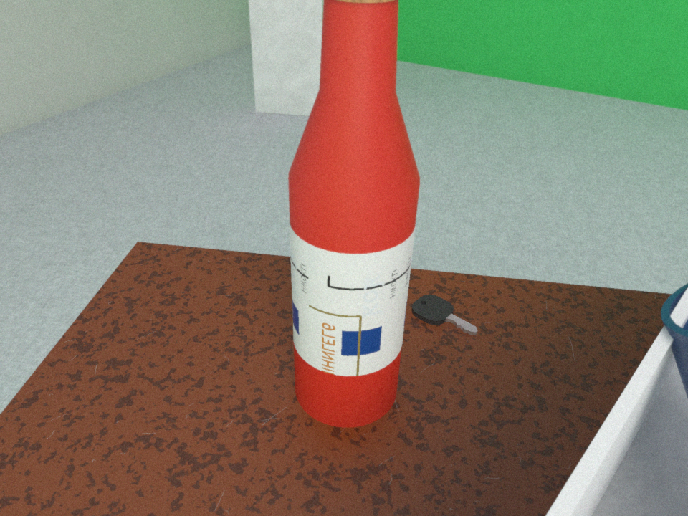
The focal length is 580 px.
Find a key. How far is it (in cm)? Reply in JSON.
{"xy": [439, 313], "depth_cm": 39.3}
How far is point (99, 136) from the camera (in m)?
2.593
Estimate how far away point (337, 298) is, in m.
0.266
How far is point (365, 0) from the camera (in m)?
0.207
